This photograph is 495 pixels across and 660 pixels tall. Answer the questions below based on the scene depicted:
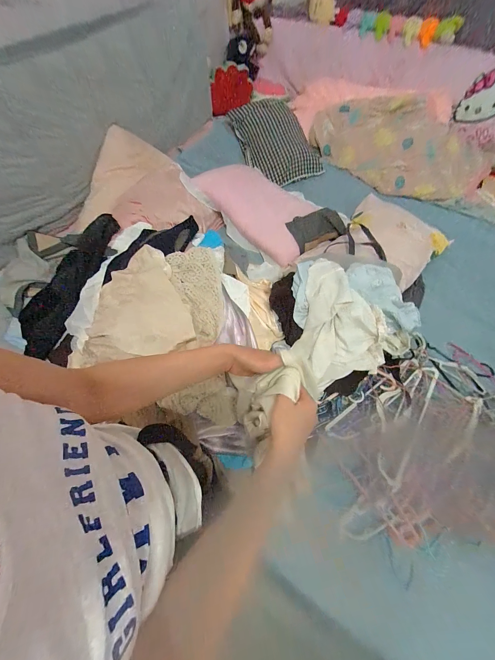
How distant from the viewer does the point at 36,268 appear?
39.48 inches

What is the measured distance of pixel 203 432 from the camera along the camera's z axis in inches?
29.36

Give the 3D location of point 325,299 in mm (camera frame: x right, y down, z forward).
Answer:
(244, -95, 793)

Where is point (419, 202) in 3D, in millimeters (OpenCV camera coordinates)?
(924, -685, 1362)

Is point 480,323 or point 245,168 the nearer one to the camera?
point 480,323

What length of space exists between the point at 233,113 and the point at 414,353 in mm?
1695

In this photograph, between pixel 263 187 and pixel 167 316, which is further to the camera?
pixel 263 187

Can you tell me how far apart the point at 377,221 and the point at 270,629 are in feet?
5.61

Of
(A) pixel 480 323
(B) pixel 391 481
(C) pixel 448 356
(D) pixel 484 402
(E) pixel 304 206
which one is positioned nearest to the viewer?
(B) pixel 391 481

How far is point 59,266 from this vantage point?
1007 mm

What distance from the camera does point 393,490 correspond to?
68.7 centimetres

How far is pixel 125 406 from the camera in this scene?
35.7cm

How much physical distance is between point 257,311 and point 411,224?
92.1 centimetres

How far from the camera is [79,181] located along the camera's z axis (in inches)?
48.46

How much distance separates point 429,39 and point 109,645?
243.8cm

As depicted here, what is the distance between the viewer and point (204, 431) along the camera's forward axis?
746 millimetres

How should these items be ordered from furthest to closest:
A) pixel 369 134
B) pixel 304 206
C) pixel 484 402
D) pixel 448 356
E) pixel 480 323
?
pixel 369 134 → pixel 304 206 → pixel 480 323 → pixel 448 356 → pixel 484 402

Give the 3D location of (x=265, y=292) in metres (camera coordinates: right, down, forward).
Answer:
(0.062, -0.128, 0.870)

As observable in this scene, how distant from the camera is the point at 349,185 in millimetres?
1456

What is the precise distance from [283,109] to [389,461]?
1974mm

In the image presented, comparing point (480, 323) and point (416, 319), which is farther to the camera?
point (480, 323)

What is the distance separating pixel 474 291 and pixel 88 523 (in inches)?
58.22

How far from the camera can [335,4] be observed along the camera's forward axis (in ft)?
5.14
